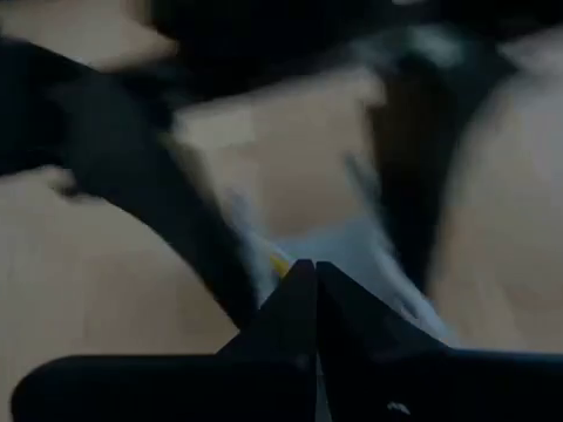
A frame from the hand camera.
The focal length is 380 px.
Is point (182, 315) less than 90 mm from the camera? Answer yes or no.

no

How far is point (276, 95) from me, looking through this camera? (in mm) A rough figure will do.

Depth: 218 mm.

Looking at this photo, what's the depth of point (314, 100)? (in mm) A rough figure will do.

212 mm, roughly.

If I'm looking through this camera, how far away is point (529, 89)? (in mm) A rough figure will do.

The depth is 191 mm.

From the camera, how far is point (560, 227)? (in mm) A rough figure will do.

I'd estimate 153 mm.

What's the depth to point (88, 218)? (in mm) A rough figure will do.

Looks like 194 mm.

